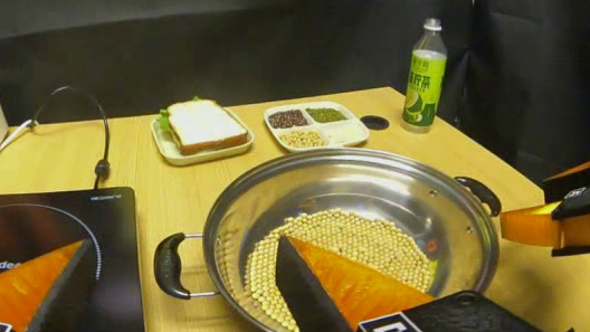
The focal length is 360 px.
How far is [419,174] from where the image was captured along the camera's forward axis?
0.365 m

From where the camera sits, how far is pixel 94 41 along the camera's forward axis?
548 mm

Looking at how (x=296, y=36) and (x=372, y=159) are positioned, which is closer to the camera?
(x=372, y=159)

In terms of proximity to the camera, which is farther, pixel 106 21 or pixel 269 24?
pixel 269 24

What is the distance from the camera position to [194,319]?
0.852 feet

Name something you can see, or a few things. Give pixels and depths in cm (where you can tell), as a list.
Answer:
- sandwich (203,130): 49.9 cm
- black induction cooktop (113,306): 22.2 cm
- green bottle (427,77): 47.9 cm
- steel pot (351,240)

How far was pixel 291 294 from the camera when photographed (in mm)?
135

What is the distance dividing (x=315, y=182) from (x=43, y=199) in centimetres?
28.5

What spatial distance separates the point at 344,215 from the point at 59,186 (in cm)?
35.5

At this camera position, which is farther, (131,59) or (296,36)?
(296,36)

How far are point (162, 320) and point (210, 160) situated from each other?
0.287 m

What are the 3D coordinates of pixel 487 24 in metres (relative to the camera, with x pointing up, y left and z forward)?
(0.361, -0.530, 0.764)

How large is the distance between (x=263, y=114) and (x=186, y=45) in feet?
0.736

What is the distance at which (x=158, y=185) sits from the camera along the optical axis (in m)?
0.432

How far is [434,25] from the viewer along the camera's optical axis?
0.456m

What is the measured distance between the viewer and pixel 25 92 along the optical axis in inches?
20.87

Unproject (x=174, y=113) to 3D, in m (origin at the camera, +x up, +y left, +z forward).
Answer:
(0.091, 0.185, 0.525)

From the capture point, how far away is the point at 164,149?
1.623 feet
